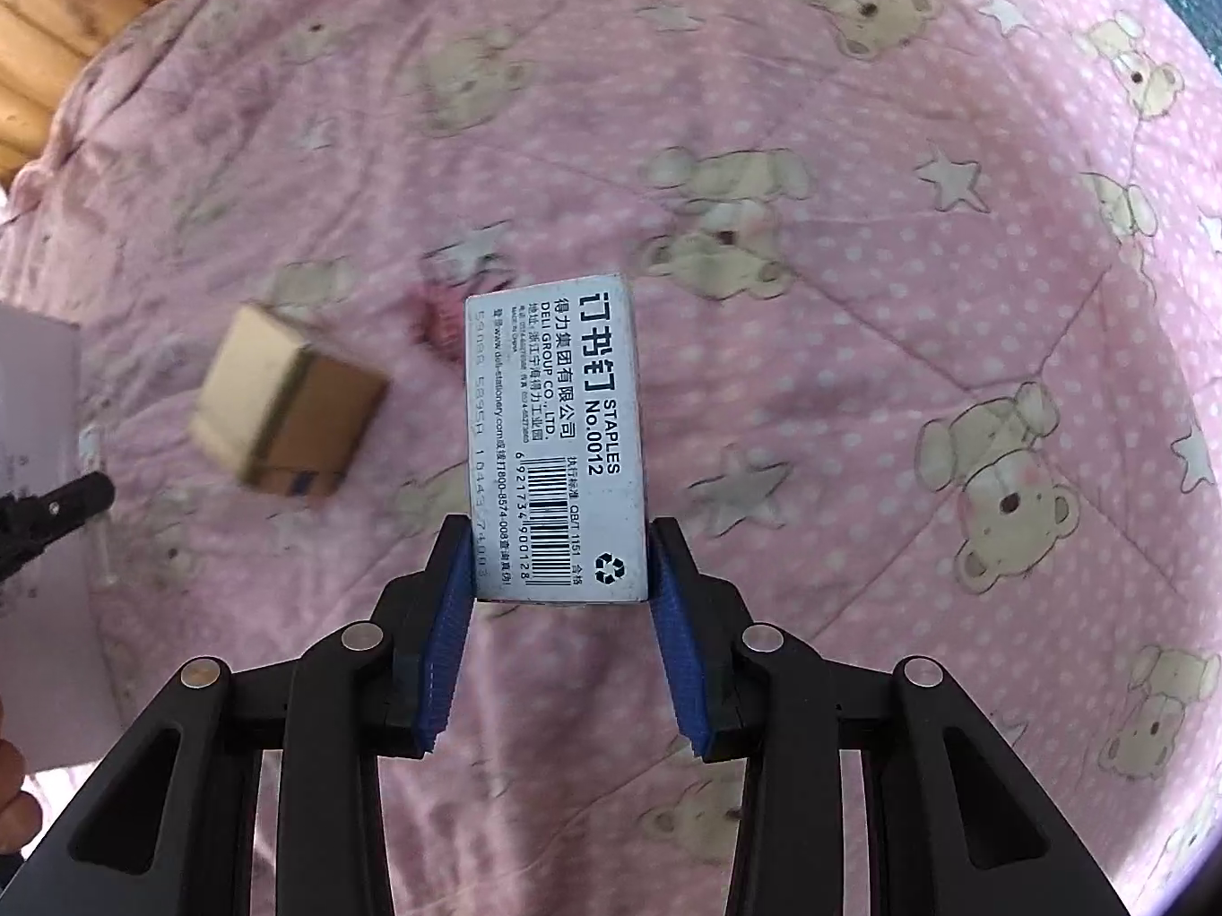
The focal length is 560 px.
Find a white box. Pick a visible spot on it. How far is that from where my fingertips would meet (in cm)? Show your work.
Where the fingertips would meet: at (560, 542), depth ≈ 12.9 cm
White box: at (555, 444), depth ≈ 11.0 cm
Ahead = object depth - fingertip depth = 11.0 - 12.9 = -1.9 cm
Right of the fingertips ≈ -0.1 cm
Down from the fingertips ≈ -2.6 cm
Total distance = sqrt(ahead^2 + right^2 + down^2) = sqrt((-1.9)^2 + (-0.1)^2 + (-2.6)^2) = 3.2 cm
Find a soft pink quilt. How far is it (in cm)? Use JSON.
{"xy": [933, 205], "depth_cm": 14.2}
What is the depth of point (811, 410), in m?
0.148
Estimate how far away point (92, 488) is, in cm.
18.9
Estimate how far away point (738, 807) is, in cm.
13.0
